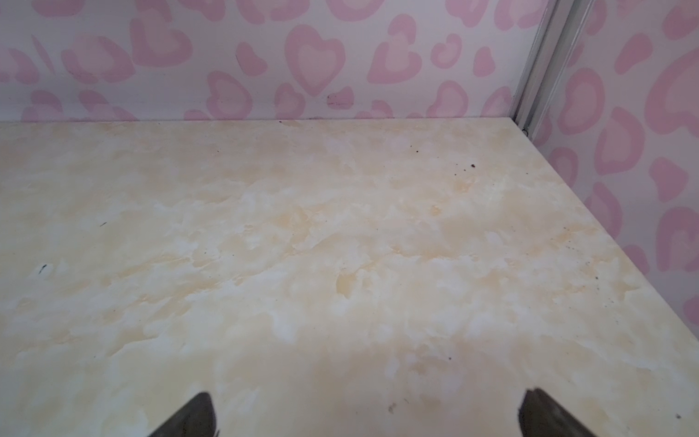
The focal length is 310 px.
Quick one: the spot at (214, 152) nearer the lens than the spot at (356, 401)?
No
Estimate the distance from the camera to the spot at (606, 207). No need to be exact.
13 in
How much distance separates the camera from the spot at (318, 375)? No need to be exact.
7 in
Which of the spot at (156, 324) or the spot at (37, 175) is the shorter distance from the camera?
The spot at (156, 324)
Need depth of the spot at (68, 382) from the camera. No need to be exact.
7 in
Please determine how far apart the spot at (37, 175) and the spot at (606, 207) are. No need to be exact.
23 in
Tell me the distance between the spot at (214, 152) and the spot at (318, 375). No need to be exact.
10 in
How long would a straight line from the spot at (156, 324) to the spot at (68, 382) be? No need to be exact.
2 in
